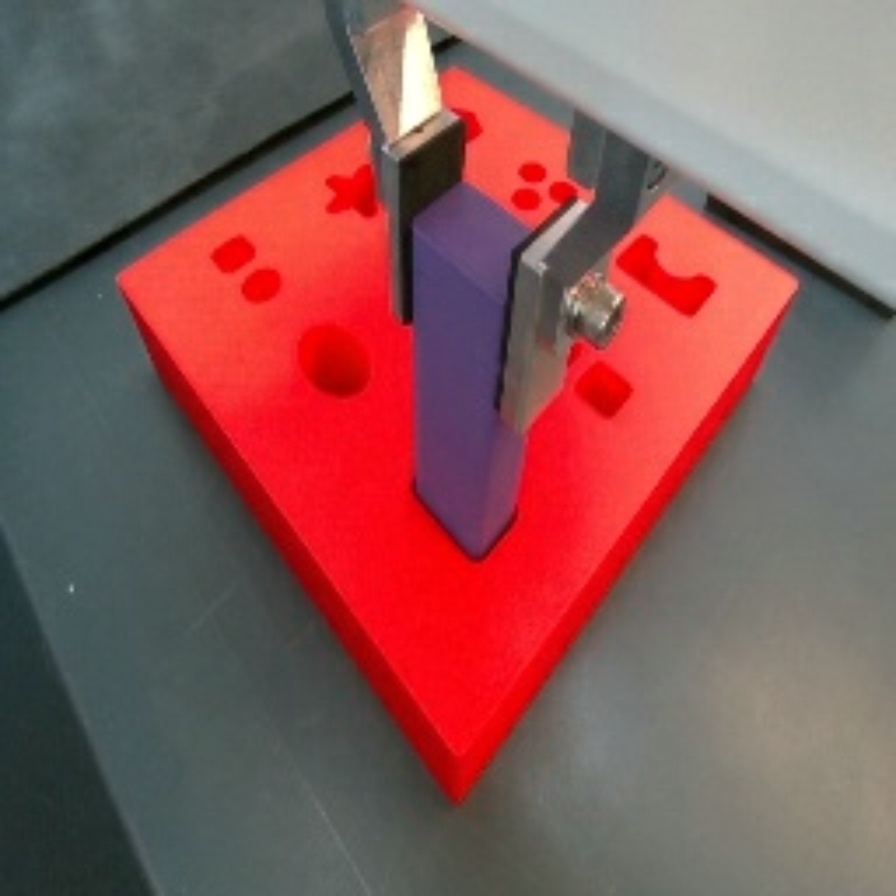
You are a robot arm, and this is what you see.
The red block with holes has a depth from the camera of 240 mm.
